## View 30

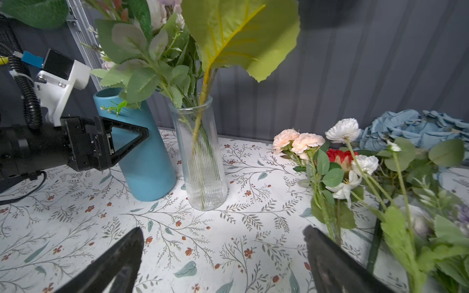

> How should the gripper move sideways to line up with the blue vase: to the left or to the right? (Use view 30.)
left
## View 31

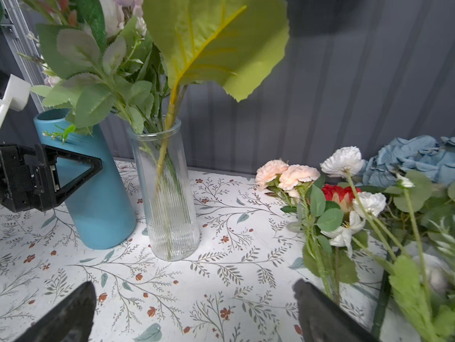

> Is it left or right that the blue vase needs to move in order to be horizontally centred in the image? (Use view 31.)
right
